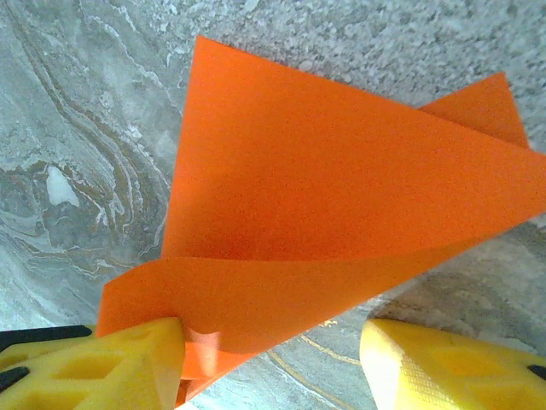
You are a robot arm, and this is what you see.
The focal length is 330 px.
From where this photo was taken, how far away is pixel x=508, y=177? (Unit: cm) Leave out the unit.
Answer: 6.5
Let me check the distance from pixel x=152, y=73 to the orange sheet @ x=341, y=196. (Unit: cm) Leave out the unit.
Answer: 6.9
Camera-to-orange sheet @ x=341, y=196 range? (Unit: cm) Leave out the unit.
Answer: 8.1
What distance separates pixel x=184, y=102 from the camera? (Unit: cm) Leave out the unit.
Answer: 9.8
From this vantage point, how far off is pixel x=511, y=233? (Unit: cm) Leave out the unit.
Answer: 6.9
